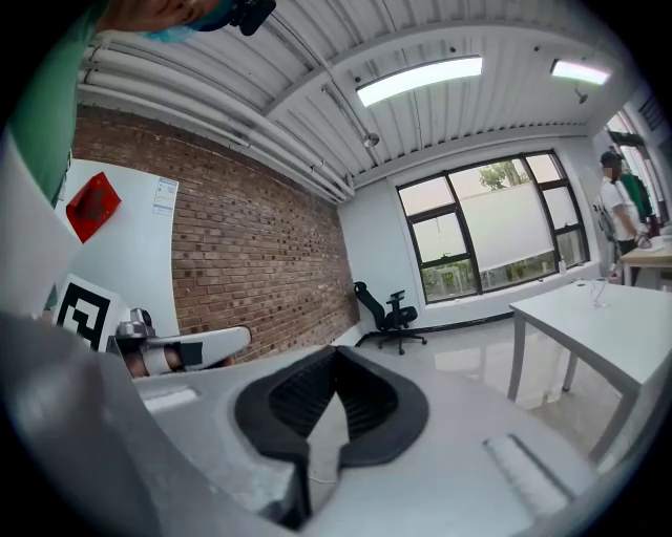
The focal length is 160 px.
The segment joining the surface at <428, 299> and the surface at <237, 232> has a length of 2.84 m.
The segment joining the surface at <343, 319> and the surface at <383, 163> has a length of 2.64 m.
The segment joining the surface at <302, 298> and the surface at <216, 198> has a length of 1.21 m.
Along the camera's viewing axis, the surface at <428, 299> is 2.48 m out.
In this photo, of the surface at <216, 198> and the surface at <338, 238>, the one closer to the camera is the surface at <216, 198>.
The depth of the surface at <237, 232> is 1.12 m.
